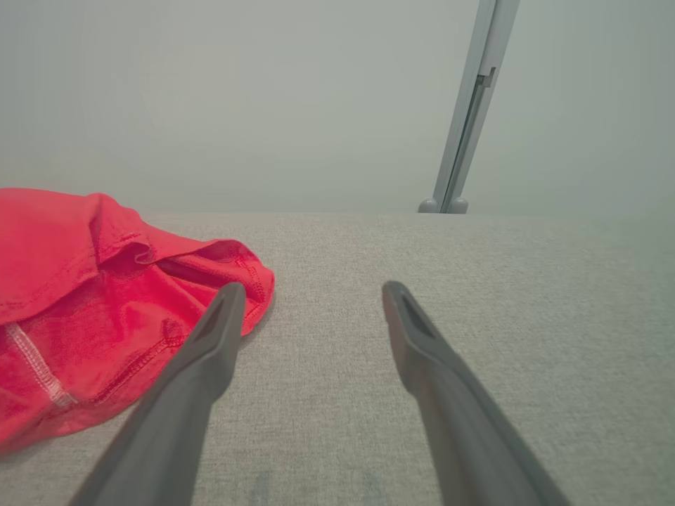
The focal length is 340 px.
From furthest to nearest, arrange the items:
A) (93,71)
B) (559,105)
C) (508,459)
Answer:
(559,105)
(93,71)
(508,459)

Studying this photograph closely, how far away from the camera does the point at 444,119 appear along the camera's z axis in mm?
687

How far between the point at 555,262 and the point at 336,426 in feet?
0.890

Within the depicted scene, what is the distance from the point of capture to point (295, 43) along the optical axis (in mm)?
580

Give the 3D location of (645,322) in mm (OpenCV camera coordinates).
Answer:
(238, 54, 266)

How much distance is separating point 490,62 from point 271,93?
0.405 metres

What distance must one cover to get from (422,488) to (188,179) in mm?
665

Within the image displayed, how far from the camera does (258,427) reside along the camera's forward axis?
168 millimetres

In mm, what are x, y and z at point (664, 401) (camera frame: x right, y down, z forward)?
(200, 90, 205)

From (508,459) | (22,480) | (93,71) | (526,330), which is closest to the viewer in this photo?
(508,459)

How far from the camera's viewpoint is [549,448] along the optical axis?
17.2cm

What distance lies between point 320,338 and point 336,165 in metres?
0.534

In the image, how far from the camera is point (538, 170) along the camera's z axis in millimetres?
776

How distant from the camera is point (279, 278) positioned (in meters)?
0.273

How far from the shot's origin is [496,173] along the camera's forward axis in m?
0.769

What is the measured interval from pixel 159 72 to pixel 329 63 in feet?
0.943

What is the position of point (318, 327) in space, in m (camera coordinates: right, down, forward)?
(-0.013, 0.050, 0.229)

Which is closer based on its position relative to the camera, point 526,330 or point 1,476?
point 1,476

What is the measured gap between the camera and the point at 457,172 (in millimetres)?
755

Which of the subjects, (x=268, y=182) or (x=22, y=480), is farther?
(x=268, y=182)

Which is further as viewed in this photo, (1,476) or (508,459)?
(1,476)

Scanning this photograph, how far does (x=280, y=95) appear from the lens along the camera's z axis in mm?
618

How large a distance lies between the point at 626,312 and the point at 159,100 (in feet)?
2.294
